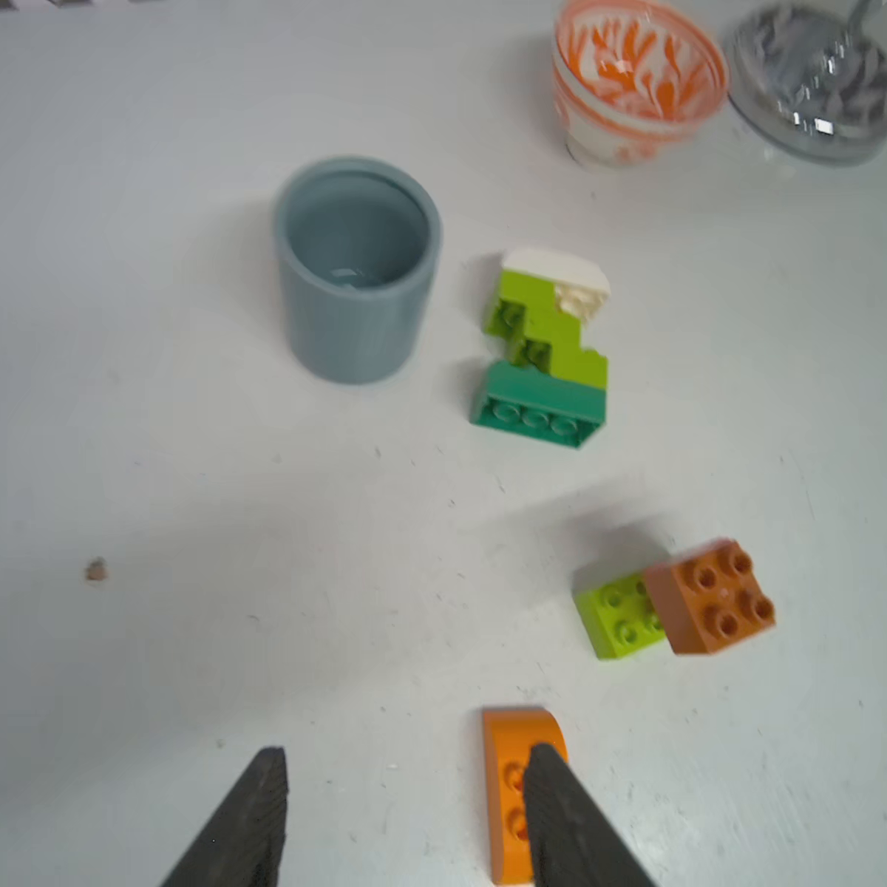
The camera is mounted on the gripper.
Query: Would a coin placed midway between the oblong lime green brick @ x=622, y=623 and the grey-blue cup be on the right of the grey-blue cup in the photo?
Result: yes
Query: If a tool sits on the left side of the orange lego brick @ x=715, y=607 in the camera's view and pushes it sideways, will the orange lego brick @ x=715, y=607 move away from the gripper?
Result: yes
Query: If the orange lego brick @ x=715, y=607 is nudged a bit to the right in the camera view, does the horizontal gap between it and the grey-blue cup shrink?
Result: no
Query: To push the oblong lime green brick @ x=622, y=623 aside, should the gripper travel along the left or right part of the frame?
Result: right
